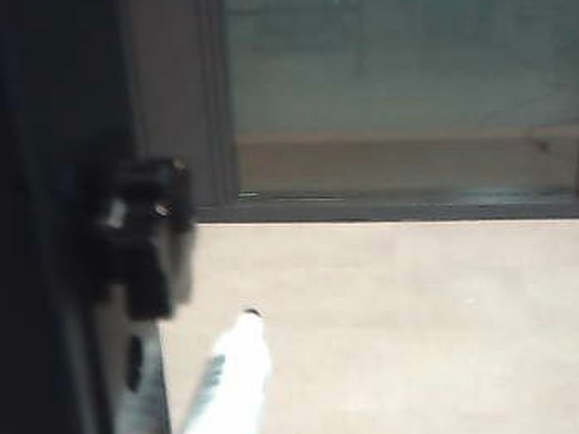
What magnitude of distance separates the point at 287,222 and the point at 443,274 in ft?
1.69

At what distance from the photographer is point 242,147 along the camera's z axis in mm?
2132

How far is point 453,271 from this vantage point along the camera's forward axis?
193.7 centimetres

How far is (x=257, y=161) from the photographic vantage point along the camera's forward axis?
2.15m

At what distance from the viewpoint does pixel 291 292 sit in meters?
1.87

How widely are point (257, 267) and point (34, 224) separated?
191.9cm

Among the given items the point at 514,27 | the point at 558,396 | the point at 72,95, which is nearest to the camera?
the point at 72,95

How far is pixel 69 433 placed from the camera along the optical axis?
0.324 feet

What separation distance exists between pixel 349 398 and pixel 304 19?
3.276ft

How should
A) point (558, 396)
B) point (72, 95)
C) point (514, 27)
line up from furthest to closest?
point (514, 27) > point (558, 396) > point (72, 95)

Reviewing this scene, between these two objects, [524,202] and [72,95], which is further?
[524,202]

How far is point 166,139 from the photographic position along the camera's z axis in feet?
6.84

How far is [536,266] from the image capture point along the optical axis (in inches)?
76.55

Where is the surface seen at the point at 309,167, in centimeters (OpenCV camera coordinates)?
(5.6, -13.8, 214.7)

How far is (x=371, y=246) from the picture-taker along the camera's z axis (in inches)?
82.11

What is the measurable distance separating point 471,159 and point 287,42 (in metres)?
0.60

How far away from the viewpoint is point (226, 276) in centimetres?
195.6

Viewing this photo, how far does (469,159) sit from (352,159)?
32.1cm

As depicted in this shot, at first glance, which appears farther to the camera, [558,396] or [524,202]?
[524,202]

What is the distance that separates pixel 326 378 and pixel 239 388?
1.43m

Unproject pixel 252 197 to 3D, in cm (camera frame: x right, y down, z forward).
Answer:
(-10.6, -5.5, 218.3)

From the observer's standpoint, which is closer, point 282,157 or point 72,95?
point 72,95

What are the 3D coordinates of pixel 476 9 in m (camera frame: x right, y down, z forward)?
(0.468, -0.518, 1.957)
